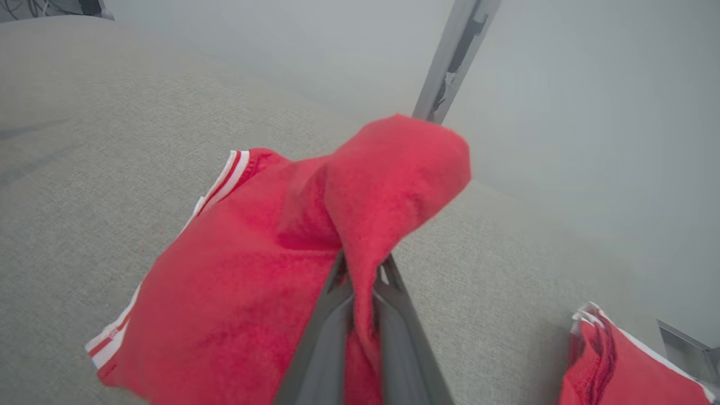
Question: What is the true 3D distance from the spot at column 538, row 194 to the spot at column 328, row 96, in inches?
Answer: They're about 21.8 inches apart.

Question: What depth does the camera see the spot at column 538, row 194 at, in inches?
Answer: Close to 24.9 inches.

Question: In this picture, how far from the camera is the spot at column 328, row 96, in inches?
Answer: The depth is 27.1 inches.

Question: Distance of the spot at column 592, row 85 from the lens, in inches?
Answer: Roughly 18.7 inches from the viewpoint.

